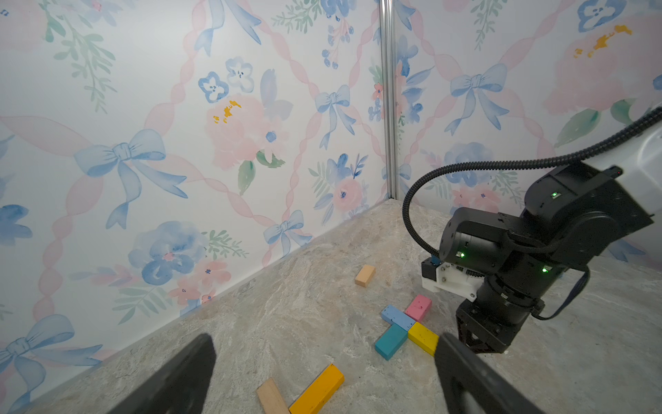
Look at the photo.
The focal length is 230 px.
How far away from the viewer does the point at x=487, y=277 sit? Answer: About 31.5 centimetres.
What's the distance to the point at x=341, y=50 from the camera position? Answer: Estimated at 72.1 centimetres.
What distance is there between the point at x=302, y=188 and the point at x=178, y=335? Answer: The distance is about 47.1 centimetres.
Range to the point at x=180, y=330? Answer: It's 52.7 centimetres away.
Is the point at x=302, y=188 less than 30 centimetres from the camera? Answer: no
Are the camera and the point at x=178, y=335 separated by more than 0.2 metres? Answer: yes
